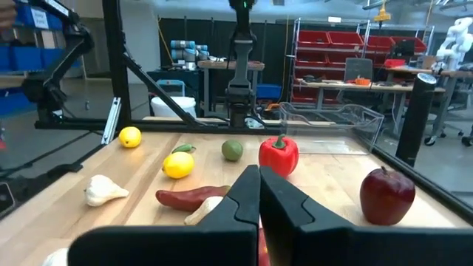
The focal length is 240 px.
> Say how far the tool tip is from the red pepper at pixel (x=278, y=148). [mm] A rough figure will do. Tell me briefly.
Around 376 millimetres, I'd say.
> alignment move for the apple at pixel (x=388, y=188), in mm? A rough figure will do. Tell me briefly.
Slide 204 millimetres to the right and 139 millimetres down.
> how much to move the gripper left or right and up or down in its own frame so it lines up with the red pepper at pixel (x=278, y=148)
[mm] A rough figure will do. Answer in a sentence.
The gripper should go 67 millimetres to the right and 141 millimetres down.
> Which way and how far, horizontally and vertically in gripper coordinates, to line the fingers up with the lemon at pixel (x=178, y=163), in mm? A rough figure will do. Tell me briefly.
Go 129 millimetres to the left and 163 millimetres down.
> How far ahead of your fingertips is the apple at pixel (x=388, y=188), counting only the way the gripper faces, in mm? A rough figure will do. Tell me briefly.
Roughly 199 millimetres.
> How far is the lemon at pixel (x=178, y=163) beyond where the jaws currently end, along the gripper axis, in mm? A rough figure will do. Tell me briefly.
322 millimetres ahead.
